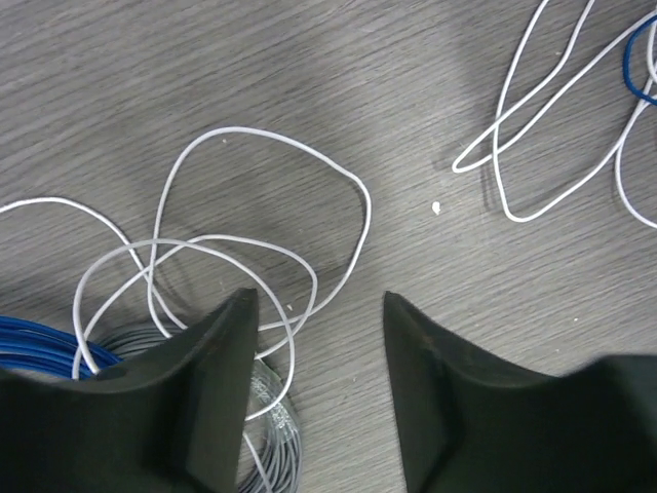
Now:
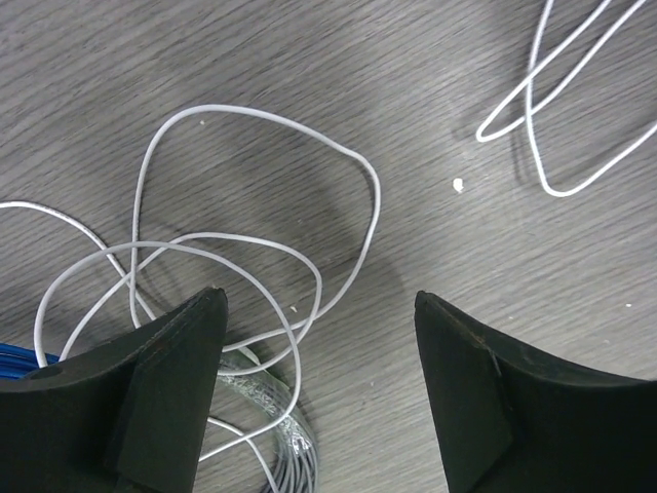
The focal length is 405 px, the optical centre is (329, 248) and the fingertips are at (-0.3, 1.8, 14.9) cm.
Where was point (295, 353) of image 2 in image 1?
[291, 346]
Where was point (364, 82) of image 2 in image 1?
[363, 117]
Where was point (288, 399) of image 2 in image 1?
[280, 388]
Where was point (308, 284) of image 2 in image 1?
[304, 285]
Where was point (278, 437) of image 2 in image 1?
[268, 423]
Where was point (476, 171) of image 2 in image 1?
[452, 196]
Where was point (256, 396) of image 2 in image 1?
[252, 383]
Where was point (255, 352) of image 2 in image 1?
[255, 345]
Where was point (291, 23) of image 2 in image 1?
[305, 65]
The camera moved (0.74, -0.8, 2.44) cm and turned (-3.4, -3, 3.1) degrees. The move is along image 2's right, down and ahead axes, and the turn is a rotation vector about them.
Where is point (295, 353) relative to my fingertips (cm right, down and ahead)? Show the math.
In image 1: (291, 346)
Lens distortion: small
Without the rotation = (291, 346) rotated by (3.4, 3, -3.1) degrees = (317, 322)
Shift in y = 322 - 353 = -31 px
Pixels from centre = 322 - 248 = 74 px
Depth = (focal length * move down - pixels from centre * move ahead) / shift = (405 * (-0.8) - 74 * 2.44) / (-31) = (-324 - 180.56) / (-31) = -504.56 / (-31) = 16.3 cm
Right of the camera = (x - centre x) * depth / focal length = (295 - 329) * 16.3 / 405 = -1.4 cm
Down from the camera = (y - centre y) * depth / focal length = (353 - 248) * 16.3 / 405 = 4.2 cm
From the fingertips = (right, down, depth) - fingertips = (-1.4, 4.2, 16.3) - (-0.3, 1.8, 14.9) = (-1.1, 2.4, 1.4) cm
Would closing now pinch that exact spot? no
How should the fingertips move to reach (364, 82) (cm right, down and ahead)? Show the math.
In image 1: (363, 117)
Lens distortion: small
Without the rotation = (363, 117) rotated by (3.4, 3, -3.1) degrees = (377, 87)
Shift in x = 377 - 364 = 13 px
Pixels from centre = 377 - 329 = 48 px
Depth = (focal length * move right - pixels from centre * move ahead) / shift = (405 * 0.74 - 48 * 2.44) / 13 = (299.7 - 117.12) / 13 = 182.58 / 13 = 14.0 cm
Right of the camera = (x - centre x) * depth / focal length = (364 - 329) * 14.0 / 405 = 1.2 cm
Down from the camera = (y - centre y) * depth / focal length = (82 - 248) * 14.0 / 405 = -5.7 cm
From the fingertips = (right, down, depth) - fingertips = (1.2, -5.7, 14.0) - (-0.3, 1.8, 14.9) = (1.5, -7.5, -0.9) cm
Would closing now pinch that exact spot? no
